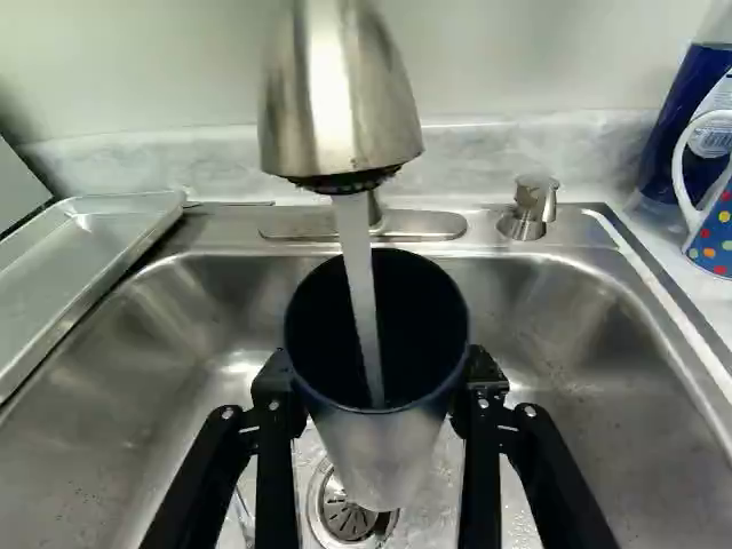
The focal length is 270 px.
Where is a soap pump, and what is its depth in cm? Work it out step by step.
Pixel: (531, 208)
Endpoints: (514, 201), (554, 218)
Size in pixels = sqrt((554 - 514)**2 + (218 - 201)**2) = 43 px
True size ~ 4.4 cm
Depth = focal length * true size / size in pixels = 270 * 4.4 / 43 = 27.6 cm
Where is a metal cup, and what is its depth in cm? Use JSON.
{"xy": [380, 448], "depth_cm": 10.9}
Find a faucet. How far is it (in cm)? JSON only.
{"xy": [340, 98], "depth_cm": 7.3}
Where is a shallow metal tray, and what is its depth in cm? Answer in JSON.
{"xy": [97, 247], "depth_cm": 35.4}
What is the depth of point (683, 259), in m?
0.272
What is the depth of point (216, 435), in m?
0.109
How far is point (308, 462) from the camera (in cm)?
35.6
